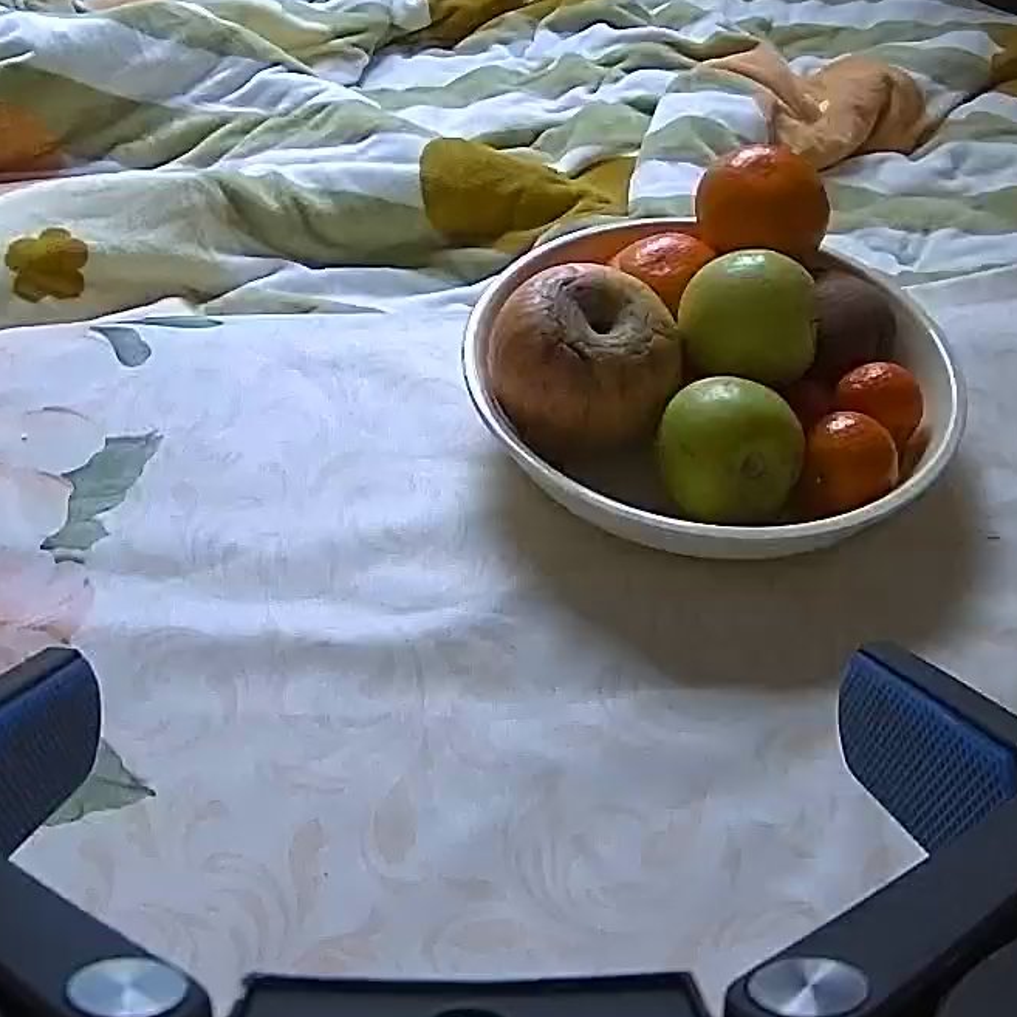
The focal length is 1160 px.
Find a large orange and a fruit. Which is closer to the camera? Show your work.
Large orange: pixel (763, 197), depth: about 45.0 cm
Fruit: pixel (729, 440), depth: about 37.5 cm
Depths: 37.5 < 45.0
Answer: fruit
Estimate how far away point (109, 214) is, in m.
0.844
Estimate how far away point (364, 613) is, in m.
0.379
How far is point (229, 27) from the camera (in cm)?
103.0
